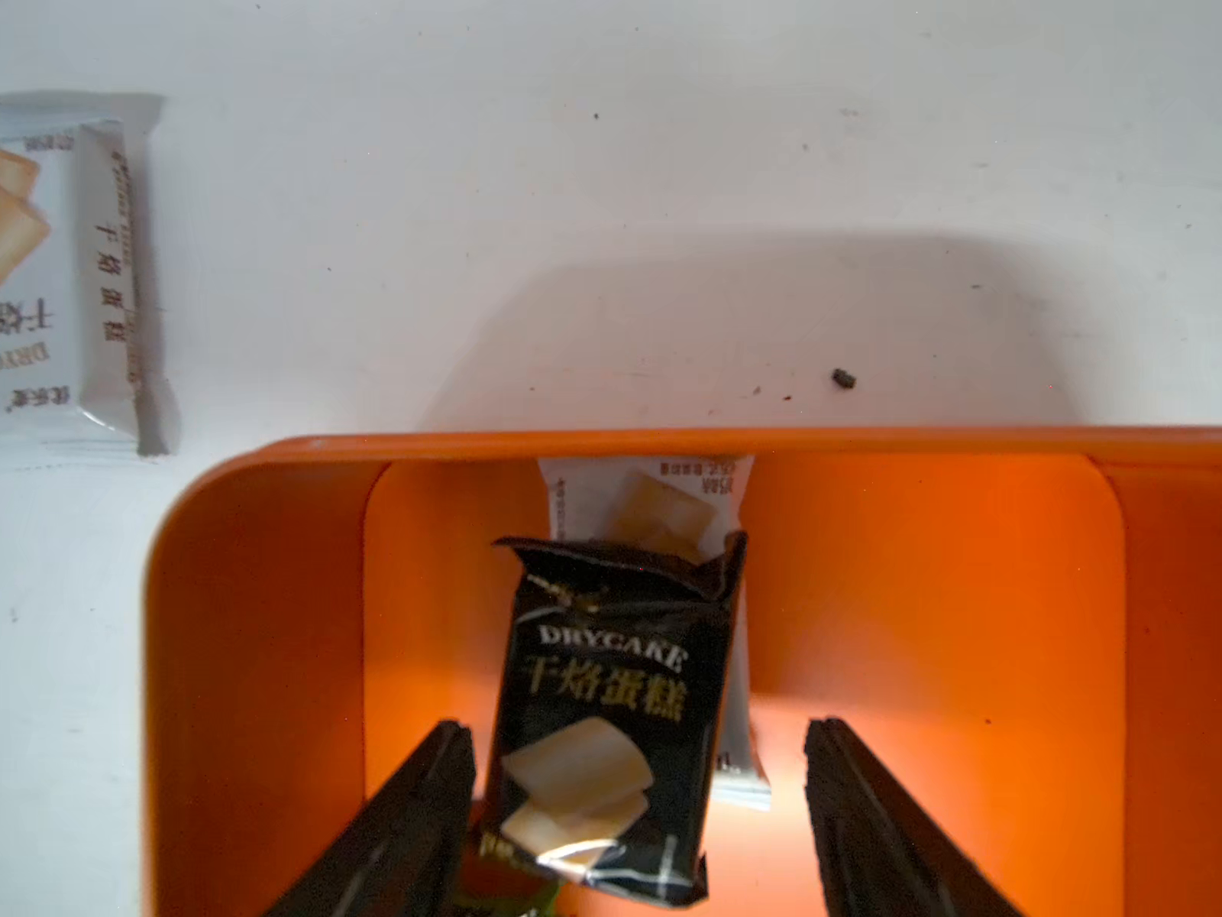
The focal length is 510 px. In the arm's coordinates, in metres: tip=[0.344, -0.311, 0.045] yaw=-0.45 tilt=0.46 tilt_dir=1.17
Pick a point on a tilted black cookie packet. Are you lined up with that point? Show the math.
Tilted black cookie packet: pixel (614, 699)
Spot straight below the gripper: (642, 740)
Offset right in the picture: about -0.005 m
Offset up in the picture: about 0.006 m
Picture right, in the arm's axes = (cos(yaw), sin(yaw)) = (cos(-0.45), sin(-0.45)) = (0.900, -0.435)
Picture up, in the arm's axes = (-sin(yaw), cos(yaw)) = (0.435, 0.900)
Move = offset right * picture right + offset up * picture up = -0.005 * (0.900, -0.435) + 0.006 * (0.435, 0.900) = (-0.002, 0.008) m
Target = tip + move = (0.344, -0.311) + (-0.002, 0.008) = (0.342, -0.303) m
Length of the move = sqrt((-0.002)^2 + 0.008^2) = 0.008 m
Lined up (within 0.02 m)? 0.008 < 0.02, so yes
